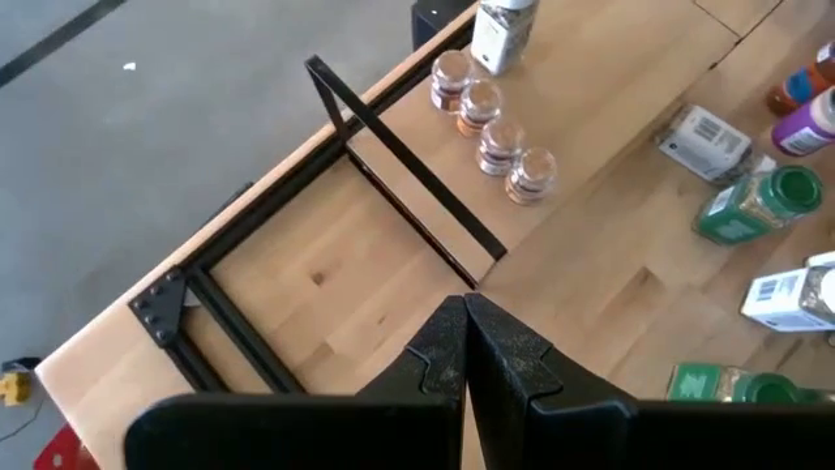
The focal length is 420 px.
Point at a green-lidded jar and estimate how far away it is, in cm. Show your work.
Pixel: (773, 196)
Endpoints: (745, 176), (769, 231)
Size in pixels = sqrt((769 - 745)**2 + (231 - 176)**2) = 60 px
True size ~ 5.4 cm
Distance from the camera = focal length * true size / size in pixels = 420 * 5.4 / 60 = 37.8 cm
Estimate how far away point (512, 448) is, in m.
0.066
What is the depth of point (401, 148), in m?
0.291
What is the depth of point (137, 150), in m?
1.461
